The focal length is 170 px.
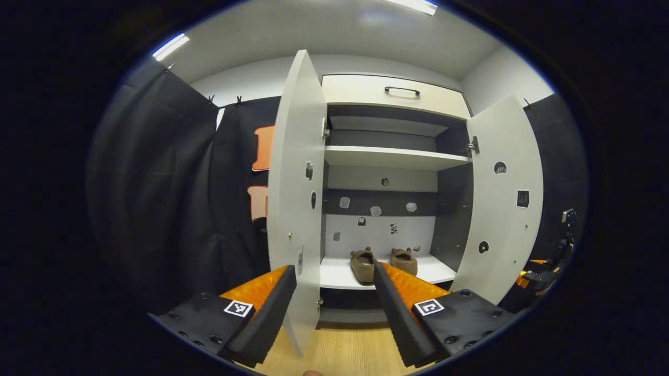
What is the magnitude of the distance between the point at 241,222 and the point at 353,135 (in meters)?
0.88

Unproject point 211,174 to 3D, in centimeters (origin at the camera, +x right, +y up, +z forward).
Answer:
(-79.5, 12.2, 87.3)

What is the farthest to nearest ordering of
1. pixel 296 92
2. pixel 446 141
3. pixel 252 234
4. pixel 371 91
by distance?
pixel 252 234
pixel 446 141
pixel 371 91
pixel 296 92

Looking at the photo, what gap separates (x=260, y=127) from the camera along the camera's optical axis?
3.185 ft

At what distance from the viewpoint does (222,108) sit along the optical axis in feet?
3.29

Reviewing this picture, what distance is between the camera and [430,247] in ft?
2.33

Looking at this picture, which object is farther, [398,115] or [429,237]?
[429,237]

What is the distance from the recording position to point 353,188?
0.76 meters

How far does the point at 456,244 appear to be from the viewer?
50.2 centimetres

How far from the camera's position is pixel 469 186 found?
1.507 ft

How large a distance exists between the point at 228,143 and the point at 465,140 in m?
1.34

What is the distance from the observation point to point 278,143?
190 millimetres

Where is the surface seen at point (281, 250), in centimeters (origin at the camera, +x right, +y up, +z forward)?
(-6.5, -8.6, 19.0)

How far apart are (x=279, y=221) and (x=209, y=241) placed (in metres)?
0.95

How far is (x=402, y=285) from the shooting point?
0.317 ft

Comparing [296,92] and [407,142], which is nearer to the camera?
[296,92]

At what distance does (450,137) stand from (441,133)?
3.08 inches

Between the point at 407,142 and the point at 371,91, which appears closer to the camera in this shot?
the point at 371,91

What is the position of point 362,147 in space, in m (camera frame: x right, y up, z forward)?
(0.086, 0.144, 0.472)

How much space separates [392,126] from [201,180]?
1.10m

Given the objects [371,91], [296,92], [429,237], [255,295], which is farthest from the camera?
[429,237]

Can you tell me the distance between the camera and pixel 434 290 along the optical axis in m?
0.08

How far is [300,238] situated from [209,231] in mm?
893
